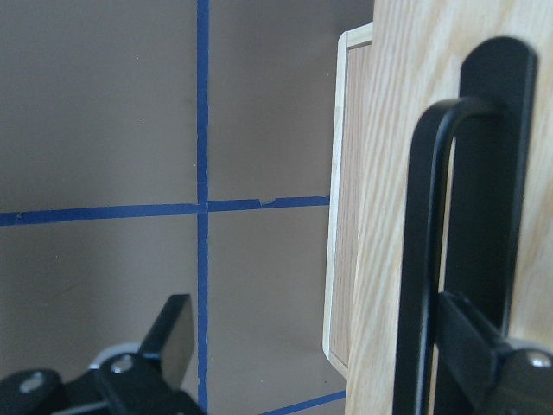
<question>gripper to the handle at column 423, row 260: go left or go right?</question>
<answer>Right.</answer>
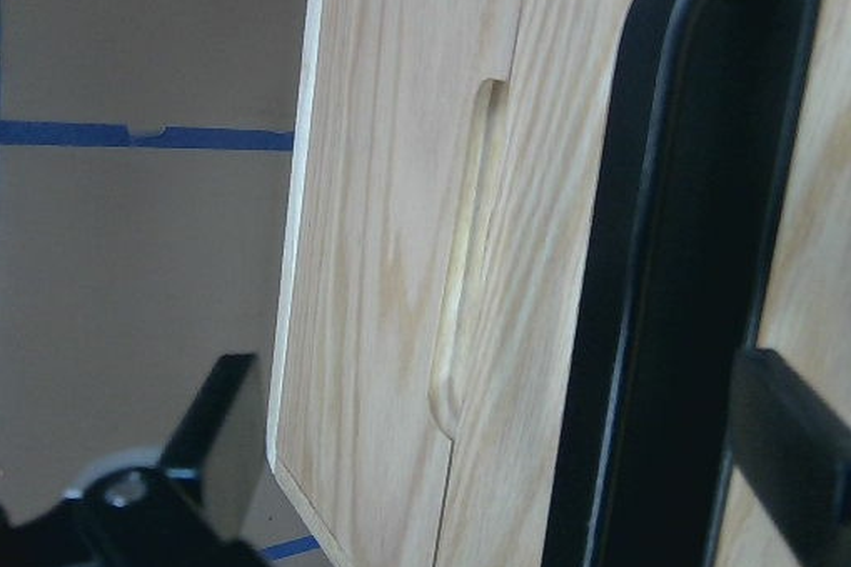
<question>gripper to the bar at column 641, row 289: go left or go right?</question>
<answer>Right.</answer>
